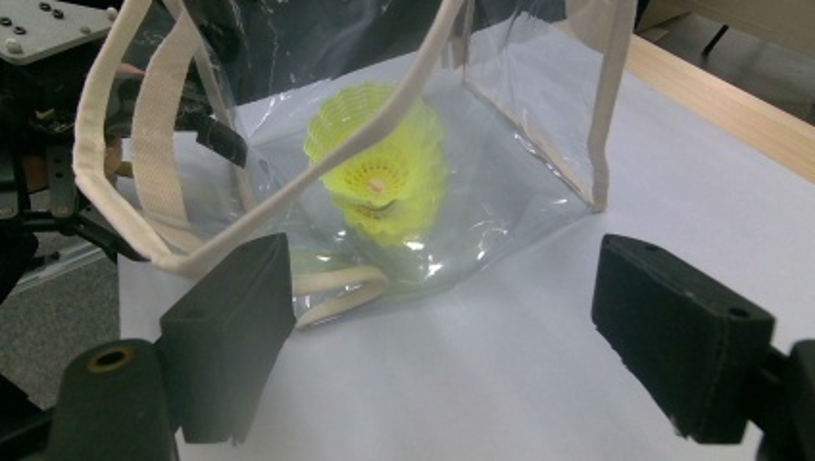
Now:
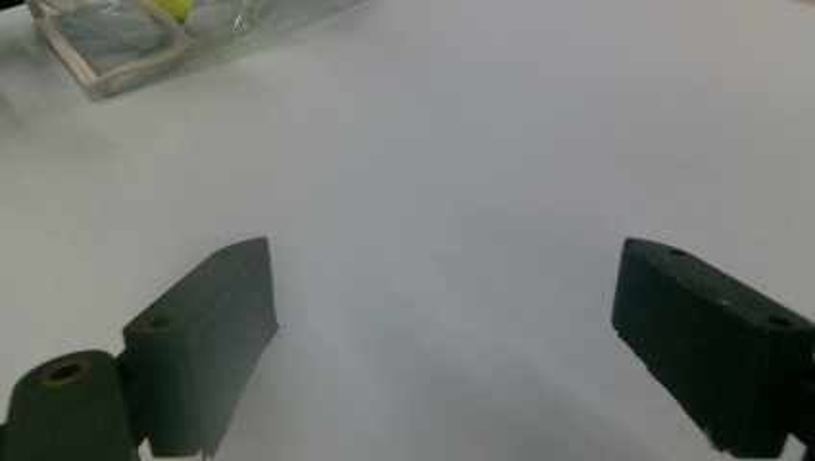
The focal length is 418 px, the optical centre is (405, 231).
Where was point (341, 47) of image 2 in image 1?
[551, 321]
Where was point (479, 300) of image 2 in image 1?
out of view
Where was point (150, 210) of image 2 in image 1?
out of view
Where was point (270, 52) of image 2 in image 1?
[469, 303]
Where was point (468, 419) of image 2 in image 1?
out of view
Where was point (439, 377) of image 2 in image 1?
out of view
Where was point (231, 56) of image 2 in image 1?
[426, 296]
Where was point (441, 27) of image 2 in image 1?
hidden
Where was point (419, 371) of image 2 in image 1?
out of view
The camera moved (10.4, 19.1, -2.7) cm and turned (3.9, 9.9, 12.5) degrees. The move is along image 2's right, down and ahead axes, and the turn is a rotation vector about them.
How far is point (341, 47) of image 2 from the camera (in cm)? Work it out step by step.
Match in image 1: (551, 321)
Lens distortion: small
Corrected for the turn = (551, 321) rotated by (-3.9, -9.9, -12.5) degrees = (494, 321)
Parallax in y = 321 - 47 = 274 px
Pixels from centre = 321 - 231 = 90 px
Depth = (focal length × move down - pixels from centre × move ahead) / parallax = (418 × 19.1 - 90 × (-2.7)) / 274 = (7983.8 - (-243)) / 274 = 8226.8 / 274 = 30.0 cm
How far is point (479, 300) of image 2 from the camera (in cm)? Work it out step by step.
Match in image 1: out of view, so can't triangulate
Estimated depth ≈ 15.1 cm
